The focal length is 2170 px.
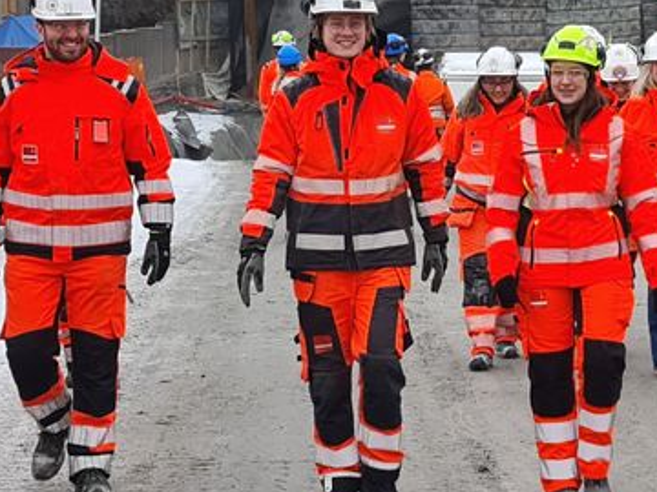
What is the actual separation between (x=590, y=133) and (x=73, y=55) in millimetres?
2073

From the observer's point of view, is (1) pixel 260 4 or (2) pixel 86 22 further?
(1) pixel 260 4

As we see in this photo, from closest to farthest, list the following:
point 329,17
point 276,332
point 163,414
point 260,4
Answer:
point 329,17 < point 163,414 < point 276,332 < point 260,4

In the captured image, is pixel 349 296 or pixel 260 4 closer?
pixel 349 296

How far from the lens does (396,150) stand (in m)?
8.30

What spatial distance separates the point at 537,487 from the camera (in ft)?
29.4

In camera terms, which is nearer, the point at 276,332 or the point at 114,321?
the point at 114,321

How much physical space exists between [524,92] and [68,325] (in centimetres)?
459

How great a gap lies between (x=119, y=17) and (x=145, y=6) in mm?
904

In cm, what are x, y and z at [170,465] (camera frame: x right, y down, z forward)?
(-70, 97, 957)

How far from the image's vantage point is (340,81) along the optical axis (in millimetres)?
8242

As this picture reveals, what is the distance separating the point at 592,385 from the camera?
845 cm

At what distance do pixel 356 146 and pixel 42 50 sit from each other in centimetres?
137

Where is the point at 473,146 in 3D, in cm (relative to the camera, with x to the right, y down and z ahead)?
(76, -52, 1138)

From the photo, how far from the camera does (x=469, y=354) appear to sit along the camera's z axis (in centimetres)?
1301

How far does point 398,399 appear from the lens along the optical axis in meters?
8.29

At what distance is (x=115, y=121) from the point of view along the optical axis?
8.72 meters

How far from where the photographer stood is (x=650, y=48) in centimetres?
1290

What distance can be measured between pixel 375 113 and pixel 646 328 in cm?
611

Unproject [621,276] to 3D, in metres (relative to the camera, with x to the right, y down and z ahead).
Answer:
(1.15, 0.12, 8.50)

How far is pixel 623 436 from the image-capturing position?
10.2 metres

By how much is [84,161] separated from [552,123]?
1.87 metres

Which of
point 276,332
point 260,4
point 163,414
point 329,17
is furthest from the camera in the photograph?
point 260,4
